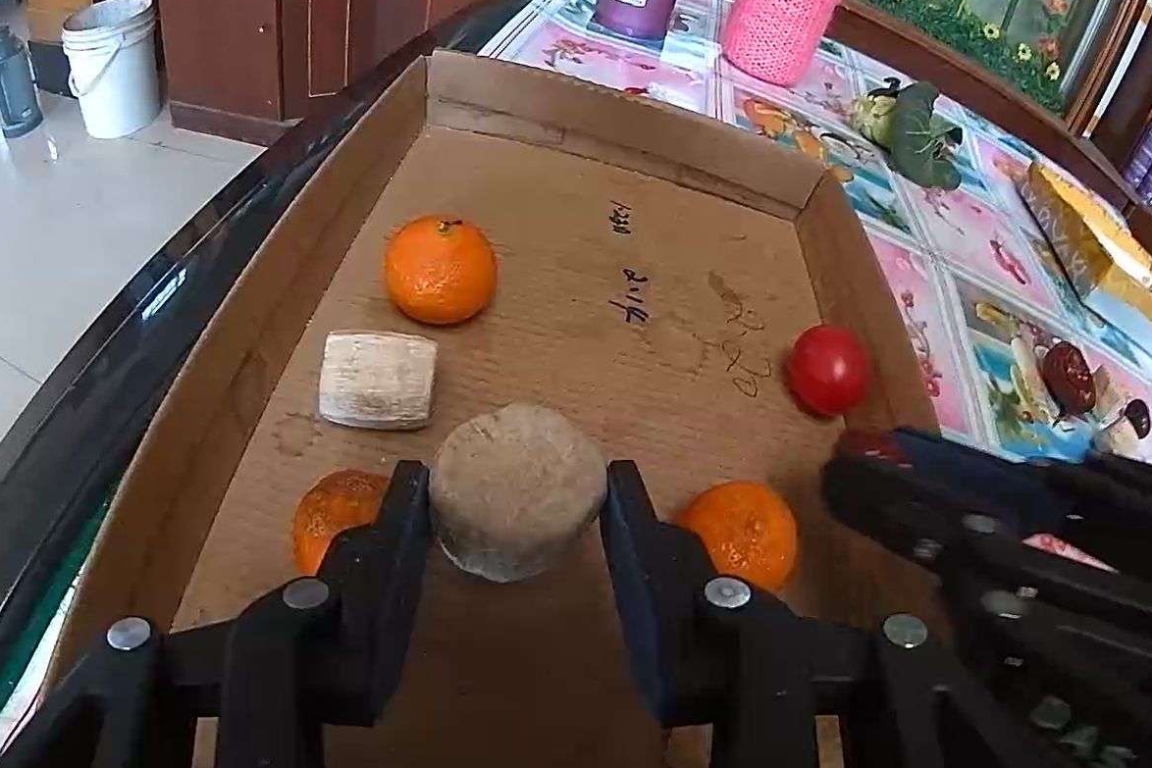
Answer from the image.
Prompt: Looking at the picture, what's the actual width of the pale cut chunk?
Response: 1.2 inches.

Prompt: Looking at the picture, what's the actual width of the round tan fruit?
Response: 1.4 inches.

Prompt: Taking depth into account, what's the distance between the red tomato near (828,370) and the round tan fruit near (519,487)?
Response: 5.2 inches.

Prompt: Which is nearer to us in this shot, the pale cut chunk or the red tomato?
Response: The pale cut chunk.

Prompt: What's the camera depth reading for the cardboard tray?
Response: 10.9 inches.

